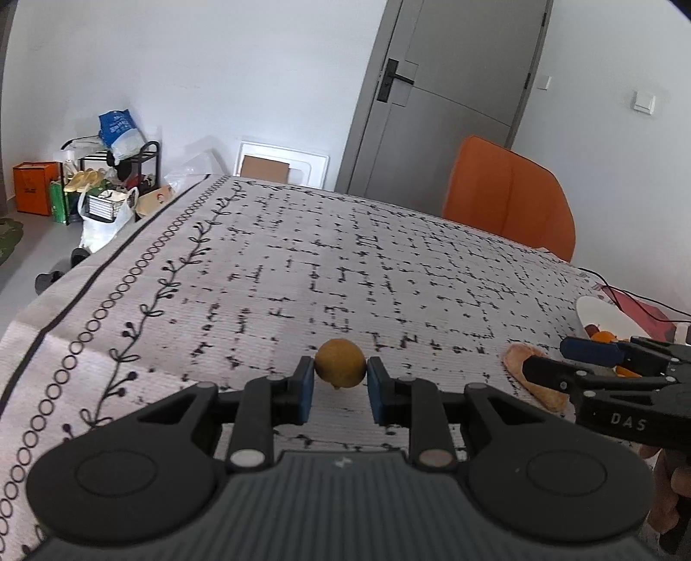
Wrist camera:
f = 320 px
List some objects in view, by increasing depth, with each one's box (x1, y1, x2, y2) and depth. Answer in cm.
brown oval object: [315, 339, 366, 388], 14.2 cm
brown oval object: [502, 344, 568, 413], 22.5 cm
orange fruit: [591, 331, 617, 343], 24.6 cm
white plate: [576, 296, 650, 340], 29.8 cm
orange chair: [442, 136, 575, 262], 70.7 cm
white light switch: [536, 75, 552, 90], 118.0 cm
white plastic bag: [77, 188, 139, 253], 118.6 cm
gray door: [349, 0, 547, 215], 128.3 cm
cardboard box: [136, 185, 174, 217], 132.1 cm
white plastic bag: [165, 151, 224, 196], 132.1 cm
black metal rack: [60, 139, 161, 224], 138.1 cm
cardboard box: [241, 156, 289, 183], 150.0 cm

